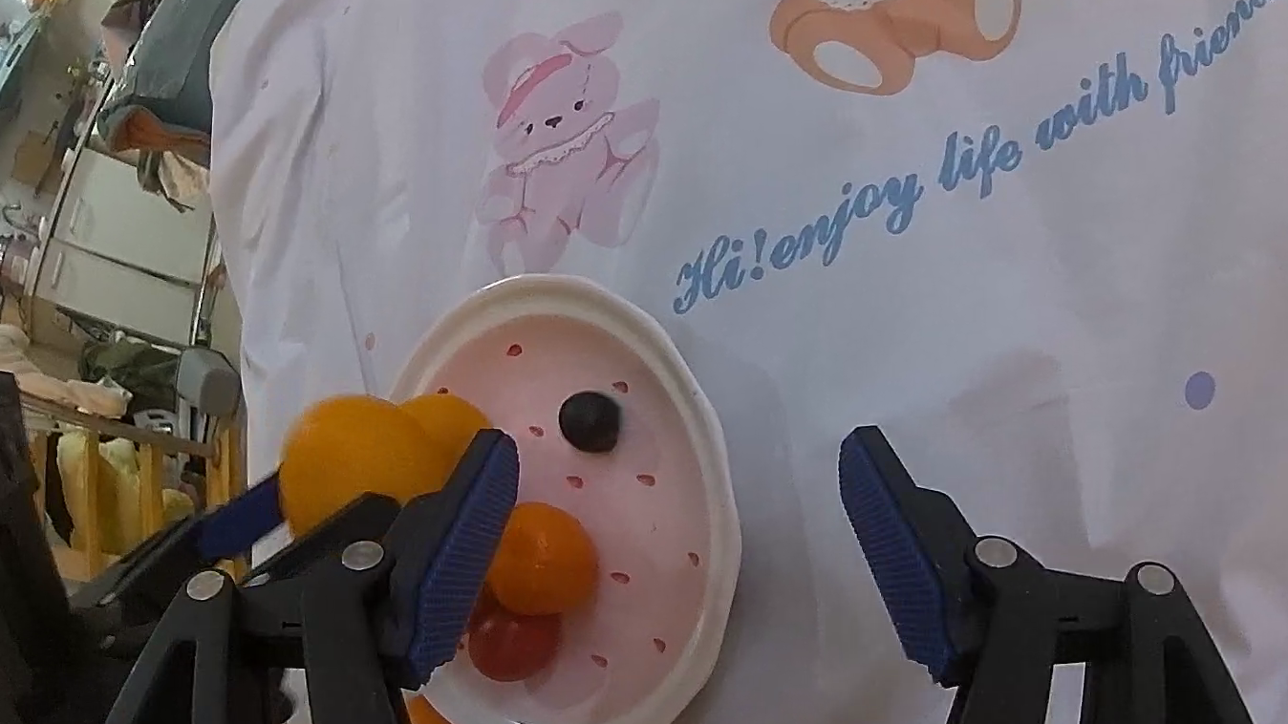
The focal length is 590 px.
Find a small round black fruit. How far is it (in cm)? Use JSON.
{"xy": [592, 416], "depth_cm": 21.6}
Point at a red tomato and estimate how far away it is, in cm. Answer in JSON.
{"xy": [507, 645], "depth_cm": 18.9}
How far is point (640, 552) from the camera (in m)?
0.201
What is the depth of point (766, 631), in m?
0.159
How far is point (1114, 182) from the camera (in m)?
0.144
